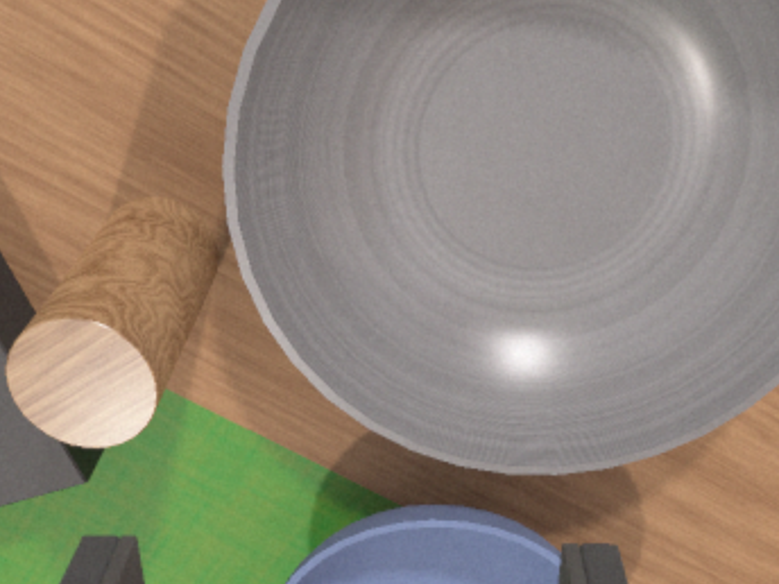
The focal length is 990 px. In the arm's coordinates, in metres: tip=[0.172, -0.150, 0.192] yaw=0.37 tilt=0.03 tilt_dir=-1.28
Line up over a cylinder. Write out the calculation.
Cylinder: at (114, 327)
Going straight down, the gripper lands at: (390, 182)
Error right in the image ≈ -0.065 m
Error up in the image ≈ -0.010 m
Image right, in the arm's axes = (cos(yaw), sin(yaw)) = (cos(0.37), sin(0.37)) = (0.932, 0.362)
Image up, in the arm's axes = (-sin(yaw), cos(yaw)) = (-0.362, 0.932)
Move = error right * image right + error up * image up = -0.065 * (0.932, 0.362) + (-0.010) * (-0.362, 0.932) = (-0.057, -0.033) m
Goal = tip + move = (0.172, -0.150) + (-0.057, -0.033) = (0.115, -0.183) m
Distance to move = sqrt((-0.057)^2 + (-0.033)^2) = 0.066 m
Lined up to begin with (within 0.02 m)? 0.066 >= 0.02, so no
